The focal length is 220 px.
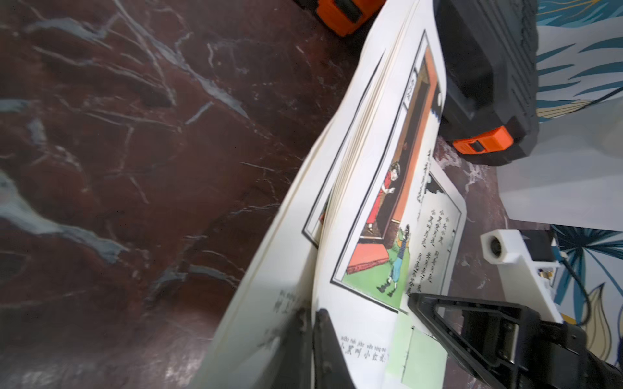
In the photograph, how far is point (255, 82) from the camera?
162mm

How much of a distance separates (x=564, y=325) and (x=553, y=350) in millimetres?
20

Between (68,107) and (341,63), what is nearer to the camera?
(68,107)

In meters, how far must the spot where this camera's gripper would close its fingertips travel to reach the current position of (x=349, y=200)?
0.053

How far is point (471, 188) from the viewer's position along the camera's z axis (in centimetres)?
34.1

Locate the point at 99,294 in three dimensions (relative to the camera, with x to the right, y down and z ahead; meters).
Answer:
(-0.105, 0.047, 0.108)

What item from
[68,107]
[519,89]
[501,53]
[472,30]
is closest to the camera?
[68,107]

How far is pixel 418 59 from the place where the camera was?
0.472ft

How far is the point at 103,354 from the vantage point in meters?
0.107

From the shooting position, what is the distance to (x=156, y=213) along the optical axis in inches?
4.84

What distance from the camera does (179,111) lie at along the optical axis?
0.133 metres

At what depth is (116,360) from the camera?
0.359 feet

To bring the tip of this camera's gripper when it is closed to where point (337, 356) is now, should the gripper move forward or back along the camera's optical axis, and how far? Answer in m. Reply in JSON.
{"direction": "back", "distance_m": 0.028}

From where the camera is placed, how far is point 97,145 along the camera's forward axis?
112 millimetres

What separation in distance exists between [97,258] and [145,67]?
3.96 inches

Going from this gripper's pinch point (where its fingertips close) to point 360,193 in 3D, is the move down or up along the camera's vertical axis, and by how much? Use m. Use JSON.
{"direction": "up", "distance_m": 0.050}

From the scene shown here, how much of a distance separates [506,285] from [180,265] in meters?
0.311

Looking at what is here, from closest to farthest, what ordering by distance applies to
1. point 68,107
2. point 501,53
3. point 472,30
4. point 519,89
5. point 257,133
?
point 68,107 < point 257,133 < point 472,30 < point 501,53 < point 519,89

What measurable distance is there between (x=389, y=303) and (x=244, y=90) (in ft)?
0.561

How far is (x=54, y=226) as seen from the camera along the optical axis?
0.334 feet

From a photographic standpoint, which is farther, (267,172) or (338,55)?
(338,55)

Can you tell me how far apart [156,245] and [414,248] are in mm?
237

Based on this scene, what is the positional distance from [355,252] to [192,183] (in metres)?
0.104

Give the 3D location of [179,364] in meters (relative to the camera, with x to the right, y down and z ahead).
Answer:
(-0.074, 0.091, 0.123)

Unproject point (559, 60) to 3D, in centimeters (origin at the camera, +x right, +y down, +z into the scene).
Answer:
(51.4, -25.8, 44.9)

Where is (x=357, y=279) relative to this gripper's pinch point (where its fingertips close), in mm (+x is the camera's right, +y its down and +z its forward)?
(25, -7, 22)
